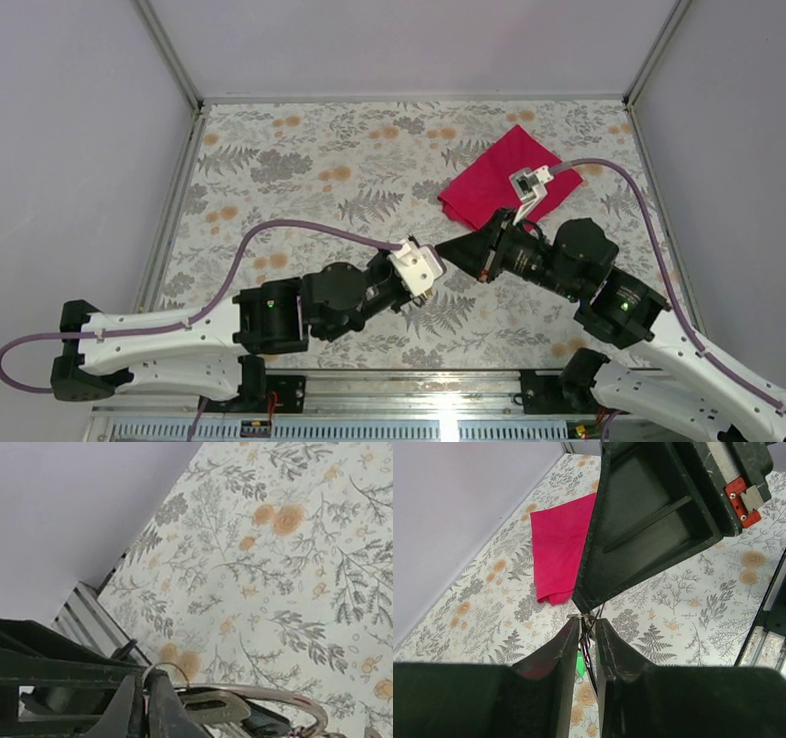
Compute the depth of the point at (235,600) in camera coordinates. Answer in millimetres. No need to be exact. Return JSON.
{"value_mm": 584}

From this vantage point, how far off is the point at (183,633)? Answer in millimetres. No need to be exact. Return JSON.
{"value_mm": 618}

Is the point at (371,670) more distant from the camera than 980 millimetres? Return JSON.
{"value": false}

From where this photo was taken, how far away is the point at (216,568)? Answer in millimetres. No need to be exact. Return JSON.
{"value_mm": 630}

